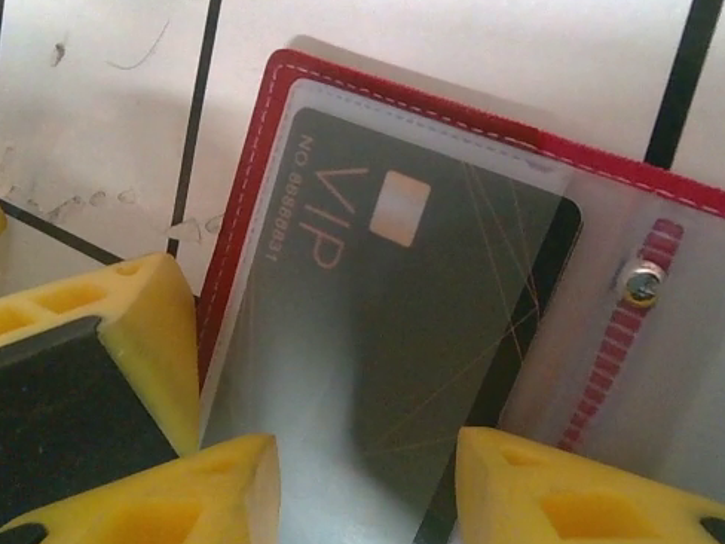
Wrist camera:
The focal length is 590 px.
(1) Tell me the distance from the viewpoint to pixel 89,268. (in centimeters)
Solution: 16.5 centimeters
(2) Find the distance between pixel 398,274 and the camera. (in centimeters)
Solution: 9.9 centimeters
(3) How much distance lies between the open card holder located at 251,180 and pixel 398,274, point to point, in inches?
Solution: 1.5 inches
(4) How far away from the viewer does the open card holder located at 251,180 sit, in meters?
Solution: 0.118 meters
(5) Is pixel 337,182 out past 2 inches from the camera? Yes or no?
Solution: yes
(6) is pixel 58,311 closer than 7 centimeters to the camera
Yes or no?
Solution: no
